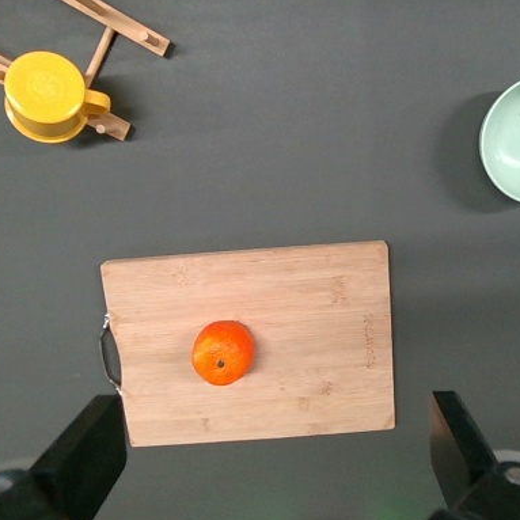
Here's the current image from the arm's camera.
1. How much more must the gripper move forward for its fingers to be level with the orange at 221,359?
That'd be 39.7cm.
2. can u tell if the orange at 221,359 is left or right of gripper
Left, I think.
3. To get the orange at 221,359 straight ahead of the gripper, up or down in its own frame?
Move the gripper down.
